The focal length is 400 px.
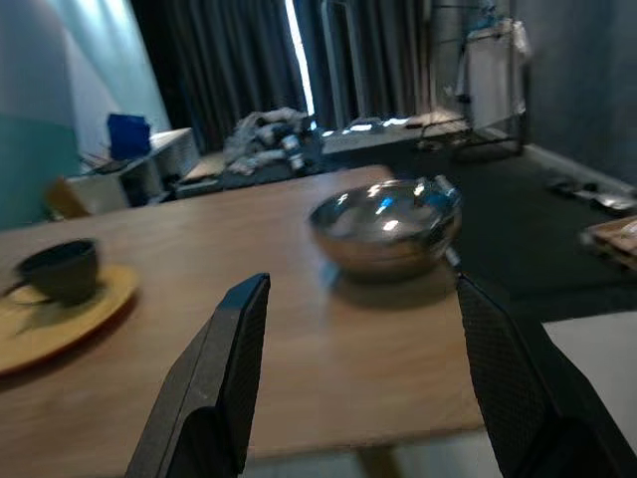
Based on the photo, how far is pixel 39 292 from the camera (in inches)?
18.08

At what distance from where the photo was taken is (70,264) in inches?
18.09

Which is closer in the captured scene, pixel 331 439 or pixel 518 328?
pixel 518 328

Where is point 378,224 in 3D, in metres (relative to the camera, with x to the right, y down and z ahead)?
(0.065, -0.010, 0.440)

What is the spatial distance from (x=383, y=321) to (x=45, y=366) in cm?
34.2

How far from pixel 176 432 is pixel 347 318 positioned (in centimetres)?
33.5

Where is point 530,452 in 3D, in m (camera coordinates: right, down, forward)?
(0.036, 0.037, 0.068)

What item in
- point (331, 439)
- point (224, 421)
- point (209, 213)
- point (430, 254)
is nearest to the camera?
point (224, 421)

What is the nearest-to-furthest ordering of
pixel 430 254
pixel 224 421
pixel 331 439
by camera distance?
pixel 224 421 < pixel 331 439 < pixel 430 254

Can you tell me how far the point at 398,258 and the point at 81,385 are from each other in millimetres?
320

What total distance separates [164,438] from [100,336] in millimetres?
439

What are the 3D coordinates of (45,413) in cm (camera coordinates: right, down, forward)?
(-23.6, 15.5, 35.0)

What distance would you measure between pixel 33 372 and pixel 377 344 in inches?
13.47

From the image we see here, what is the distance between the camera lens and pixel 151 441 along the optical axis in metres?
0.062

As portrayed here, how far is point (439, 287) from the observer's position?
1.322 feet

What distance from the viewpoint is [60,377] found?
0.389 m

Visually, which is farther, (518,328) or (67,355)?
(67,355)

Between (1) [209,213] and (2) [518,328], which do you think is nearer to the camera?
(2) [518,328]

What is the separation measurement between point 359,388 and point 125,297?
1.005 feet

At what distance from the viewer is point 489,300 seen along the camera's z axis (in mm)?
89

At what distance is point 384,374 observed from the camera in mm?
319

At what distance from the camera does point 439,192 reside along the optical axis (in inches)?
17.66

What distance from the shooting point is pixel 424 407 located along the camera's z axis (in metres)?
0.285
